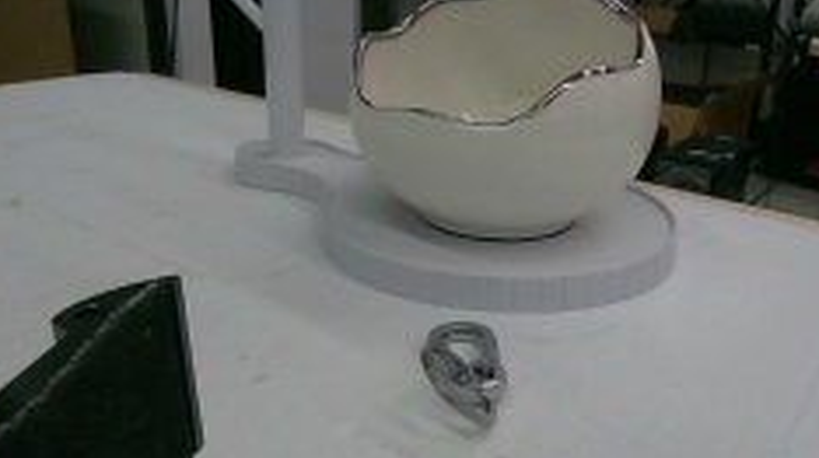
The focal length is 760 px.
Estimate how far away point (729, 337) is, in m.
0.284
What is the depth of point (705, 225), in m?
0.396
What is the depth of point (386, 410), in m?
0.232
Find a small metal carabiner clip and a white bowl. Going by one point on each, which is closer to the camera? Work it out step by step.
Small metal carabiner clip: pixel (470, 379), depth ≈ 24.3 cm
White bowl: pixel (505, 85), depth ≈ 37.8 cm
Comparison: 24.3 < 37.8
Closer to the camera: small metal carabiner clip
